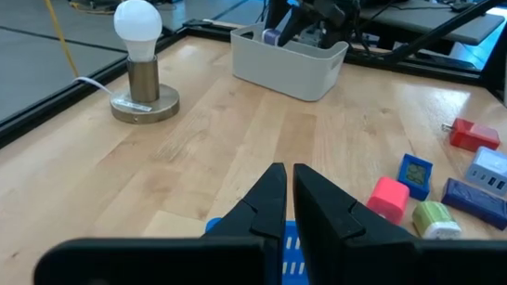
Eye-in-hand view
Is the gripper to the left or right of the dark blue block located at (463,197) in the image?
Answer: left
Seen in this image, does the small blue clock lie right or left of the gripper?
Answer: right
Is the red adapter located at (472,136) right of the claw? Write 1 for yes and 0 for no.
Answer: 1
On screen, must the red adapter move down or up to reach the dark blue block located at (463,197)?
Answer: down
